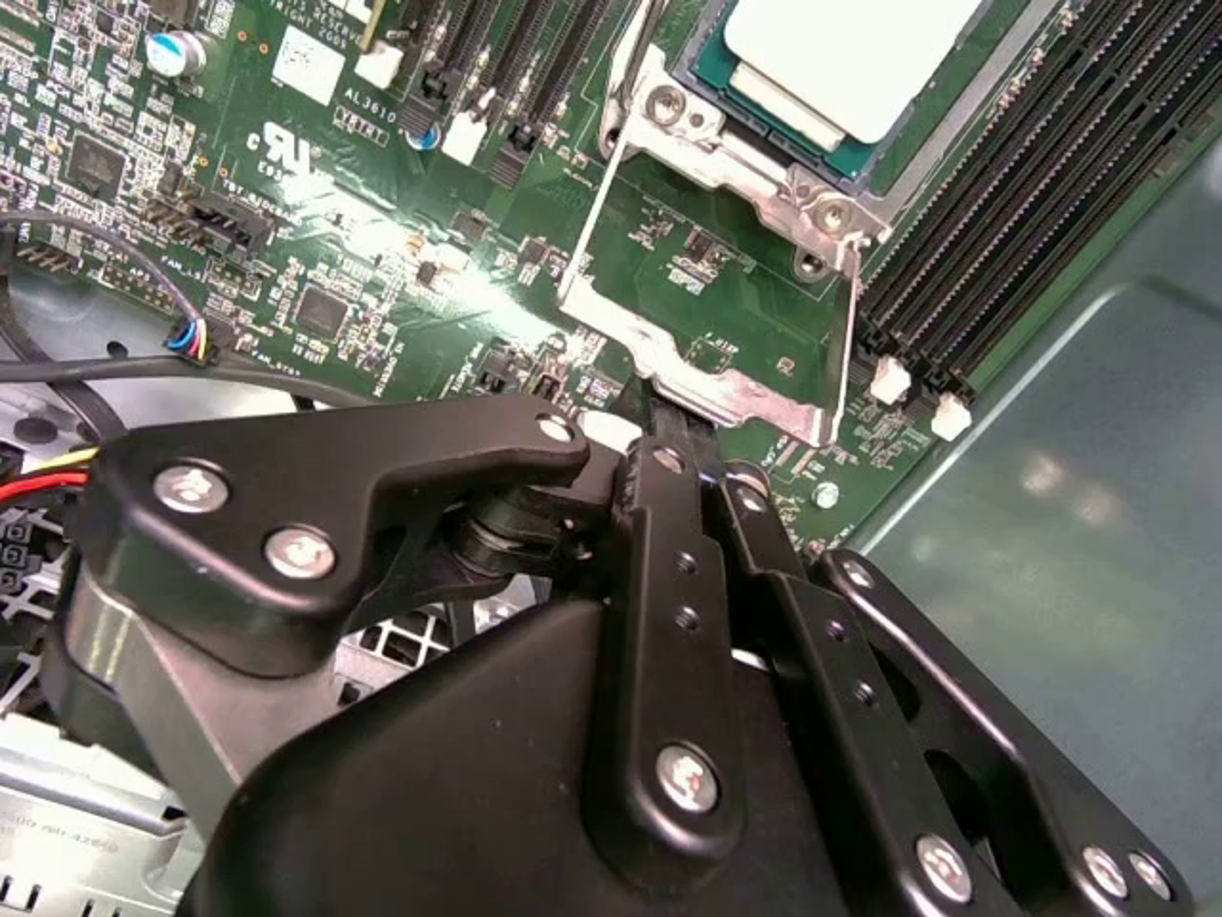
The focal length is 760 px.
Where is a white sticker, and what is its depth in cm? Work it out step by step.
Location: (308, 65)
Edge pixels: (280, 50), (337, 81)
Apparent size = sqrt((337 - 280)^2 + (81 - 50)^2) = 65 px
True size ≈ 1.3 cm
Distance from the camera = focal length * true size / apparent size = 760 * 1.3 / 65 = 15.2 cm
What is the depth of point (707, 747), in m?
0.067
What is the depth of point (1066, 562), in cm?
16.3
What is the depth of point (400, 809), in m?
0.056
